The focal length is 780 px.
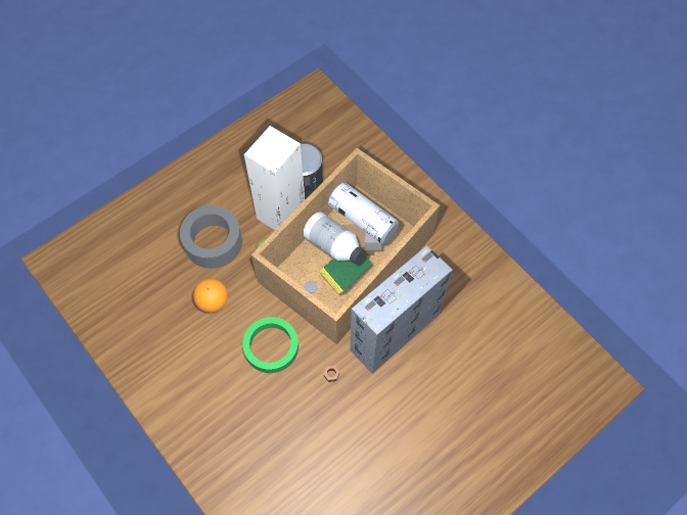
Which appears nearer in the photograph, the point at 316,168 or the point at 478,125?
the point at 316,168

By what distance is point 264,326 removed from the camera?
1.452 meters

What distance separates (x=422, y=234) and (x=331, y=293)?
20.8 centimetres

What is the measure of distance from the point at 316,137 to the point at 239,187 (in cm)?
19.9

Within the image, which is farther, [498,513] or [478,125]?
[478,125]

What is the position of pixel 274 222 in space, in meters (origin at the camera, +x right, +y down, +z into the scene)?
(-0.135, -0.069, 1.524)

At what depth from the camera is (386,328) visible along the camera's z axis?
4.129ft

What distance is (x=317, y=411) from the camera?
1.398 meters

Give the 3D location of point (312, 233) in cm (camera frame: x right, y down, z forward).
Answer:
(-5.7, -4.4, 142.6)

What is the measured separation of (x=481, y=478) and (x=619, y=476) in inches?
41.72

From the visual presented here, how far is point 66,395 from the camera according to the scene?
2.317m

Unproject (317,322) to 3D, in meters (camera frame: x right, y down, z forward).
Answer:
(-0.048, 0.119, 1.431)

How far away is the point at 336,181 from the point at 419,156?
1.245 metres

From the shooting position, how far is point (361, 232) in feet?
4.939

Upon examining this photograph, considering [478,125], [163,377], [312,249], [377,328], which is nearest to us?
[377,328]

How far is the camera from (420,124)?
2752 millimetres

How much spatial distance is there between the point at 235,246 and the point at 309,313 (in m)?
0.206

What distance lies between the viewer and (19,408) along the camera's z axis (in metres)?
2.301

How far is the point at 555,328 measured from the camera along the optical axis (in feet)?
4.818

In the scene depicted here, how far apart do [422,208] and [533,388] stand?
0.391 m

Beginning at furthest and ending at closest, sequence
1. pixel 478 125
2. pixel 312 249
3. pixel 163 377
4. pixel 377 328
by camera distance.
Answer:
pixel 478 125 > pixel 312 249 > pixel 163 377 > pixel 377 328

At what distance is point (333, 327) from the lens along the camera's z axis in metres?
1.384

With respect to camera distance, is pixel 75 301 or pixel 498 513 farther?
pixel 75 301
